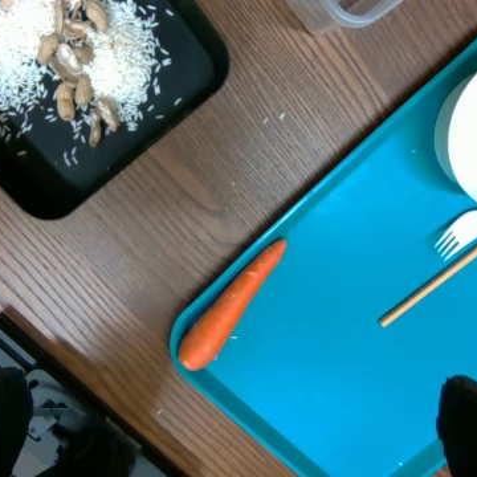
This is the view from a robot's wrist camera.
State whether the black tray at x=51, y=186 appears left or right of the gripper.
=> left
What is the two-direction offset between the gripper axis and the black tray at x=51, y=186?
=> left 148 millimetres / down 40 millimetres
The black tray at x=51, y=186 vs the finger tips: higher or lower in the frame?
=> higher
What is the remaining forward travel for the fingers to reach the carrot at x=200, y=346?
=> around 213 millimetres
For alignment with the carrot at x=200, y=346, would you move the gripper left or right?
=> left
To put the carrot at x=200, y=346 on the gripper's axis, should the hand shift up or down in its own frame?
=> down
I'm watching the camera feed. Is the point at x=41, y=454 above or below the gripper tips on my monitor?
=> below
